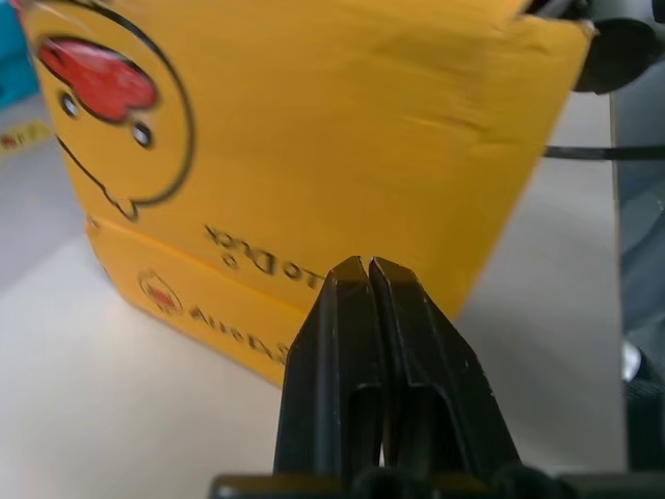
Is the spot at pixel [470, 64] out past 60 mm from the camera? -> Yes
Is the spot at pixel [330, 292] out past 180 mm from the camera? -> No
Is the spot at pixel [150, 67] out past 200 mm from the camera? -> No
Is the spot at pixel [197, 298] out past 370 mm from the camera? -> No
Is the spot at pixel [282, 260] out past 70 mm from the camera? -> Yes
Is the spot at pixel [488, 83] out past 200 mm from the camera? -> No
